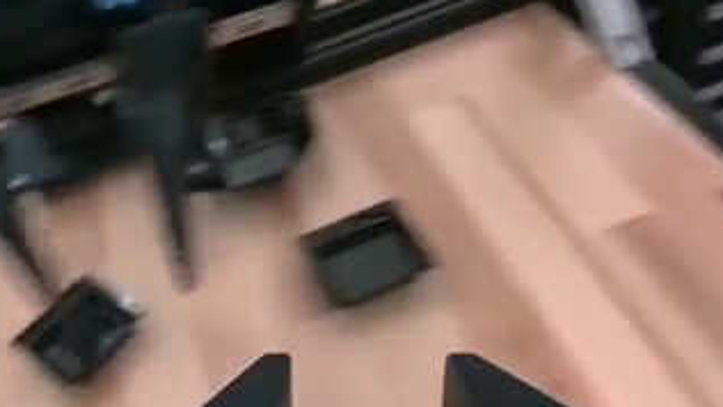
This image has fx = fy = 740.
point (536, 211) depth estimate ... 43.7 cm.
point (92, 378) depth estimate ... 40.5 cm.
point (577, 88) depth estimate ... 51.3 cm.
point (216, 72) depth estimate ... 27.2 cm.
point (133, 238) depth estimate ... 48.6 cm.
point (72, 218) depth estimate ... 51.4 cm.
